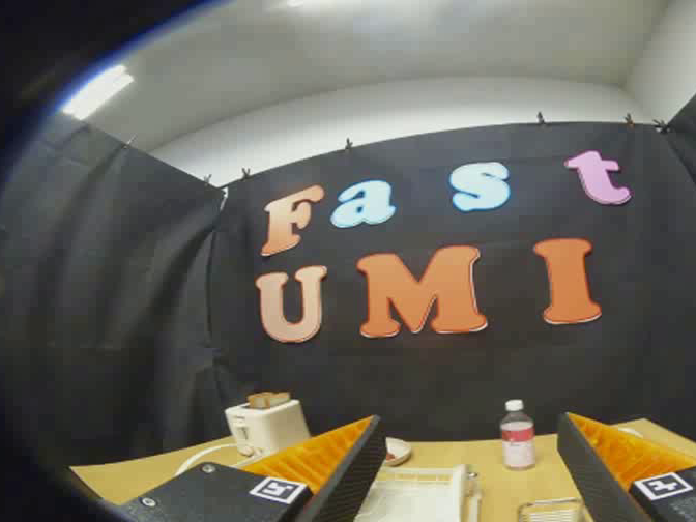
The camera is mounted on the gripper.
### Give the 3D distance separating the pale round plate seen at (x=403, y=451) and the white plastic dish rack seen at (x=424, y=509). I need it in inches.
11.2 in.

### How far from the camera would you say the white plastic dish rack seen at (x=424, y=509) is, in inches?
15.0 in.

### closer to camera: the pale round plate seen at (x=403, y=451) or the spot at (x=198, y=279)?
The pale round plate seen at (x=403, y=451).

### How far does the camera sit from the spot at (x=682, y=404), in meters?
0.474 m.

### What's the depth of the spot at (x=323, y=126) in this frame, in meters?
1.527 m.

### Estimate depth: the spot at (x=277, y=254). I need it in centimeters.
117.1 cm.

